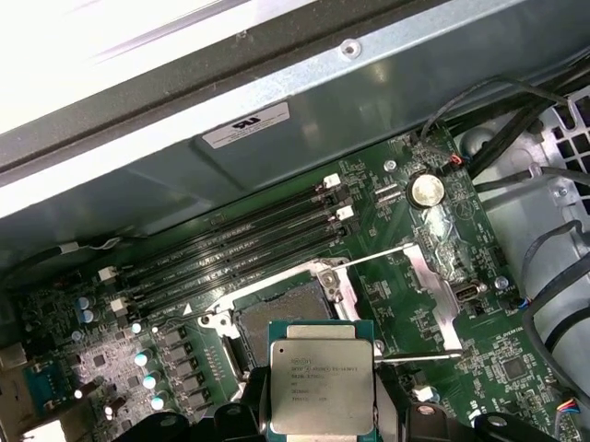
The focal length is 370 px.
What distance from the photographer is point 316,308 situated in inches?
8.92

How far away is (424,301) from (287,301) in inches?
3.38

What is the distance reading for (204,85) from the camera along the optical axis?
0.086 metres

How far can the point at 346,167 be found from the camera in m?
0.233

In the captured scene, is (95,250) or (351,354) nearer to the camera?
(351,354)

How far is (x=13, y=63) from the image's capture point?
0.883 ft

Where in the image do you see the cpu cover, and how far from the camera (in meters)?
(433, 285), 0.225 meters

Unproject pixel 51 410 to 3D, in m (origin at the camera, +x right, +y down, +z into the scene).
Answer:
(-0.149, 0.113, 0.222)

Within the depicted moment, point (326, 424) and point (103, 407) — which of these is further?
point (103, 407)

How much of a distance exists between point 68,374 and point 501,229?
0.299 m

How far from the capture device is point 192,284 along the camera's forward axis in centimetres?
23.3

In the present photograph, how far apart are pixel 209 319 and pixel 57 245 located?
0.095 meters

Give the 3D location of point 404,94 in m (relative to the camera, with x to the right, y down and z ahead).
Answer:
(0.048, -0.057, 0.157)

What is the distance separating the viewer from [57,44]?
10.54 inches

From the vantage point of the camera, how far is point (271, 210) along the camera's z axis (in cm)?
23.2

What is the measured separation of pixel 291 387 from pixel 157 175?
0.100 meters

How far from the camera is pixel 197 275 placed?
0.233 meters

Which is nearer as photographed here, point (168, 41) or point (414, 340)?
point (414, 340)
